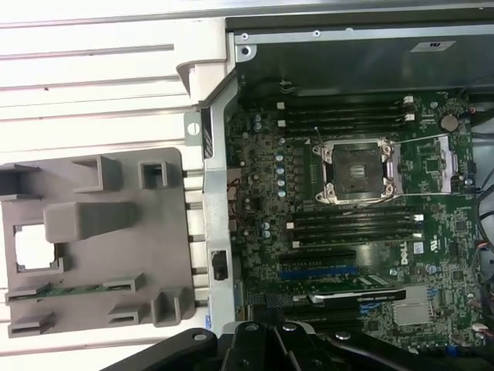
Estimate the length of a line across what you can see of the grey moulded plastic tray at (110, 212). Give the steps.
Physical size ≈ 20.2 cm
Opposite edges: (88, 157), (102, 327)
Size in the image = √((102 - 88)² + (327 - 157)²) = 171 px
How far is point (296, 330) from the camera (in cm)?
11.1
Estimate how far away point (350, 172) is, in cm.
35.7
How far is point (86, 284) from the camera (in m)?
0.36
